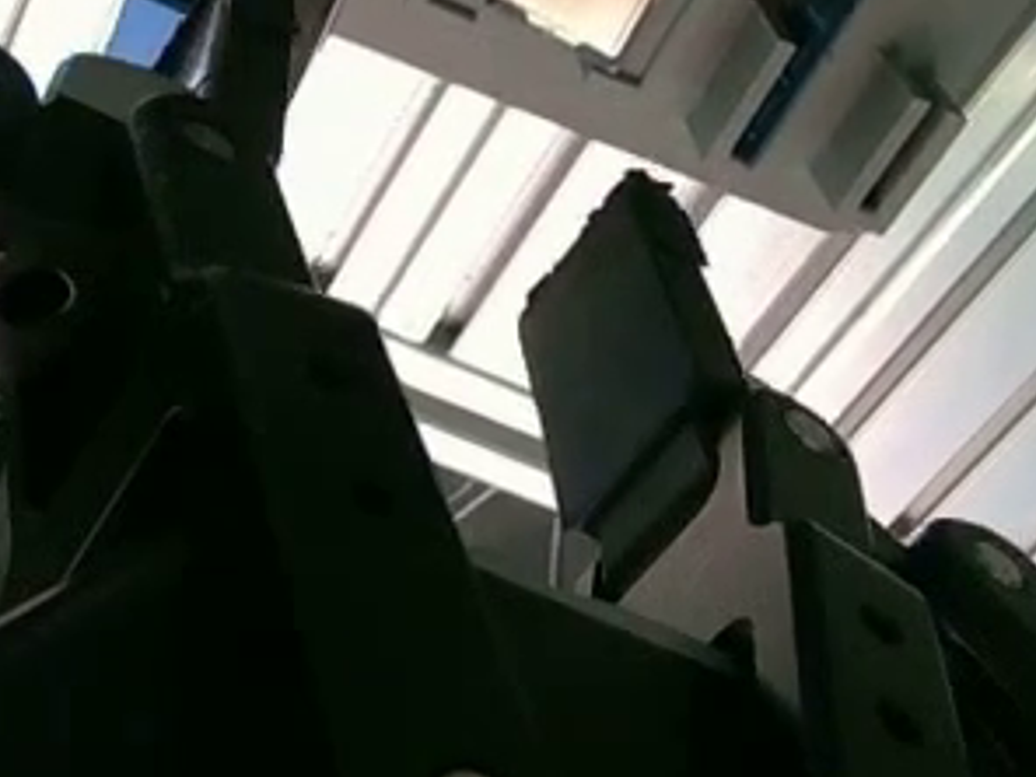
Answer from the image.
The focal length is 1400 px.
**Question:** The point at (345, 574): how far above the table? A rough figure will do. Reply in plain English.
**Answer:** It's 11 in up.

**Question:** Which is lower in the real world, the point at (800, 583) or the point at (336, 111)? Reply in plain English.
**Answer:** The point at (336, 111) is lower.

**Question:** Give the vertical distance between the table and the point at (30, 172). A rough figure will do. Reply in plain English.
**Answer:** Its height is 9 in.

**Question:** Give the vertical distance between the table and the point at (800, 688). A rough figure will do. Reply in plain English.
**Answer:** Its height is 10 in.

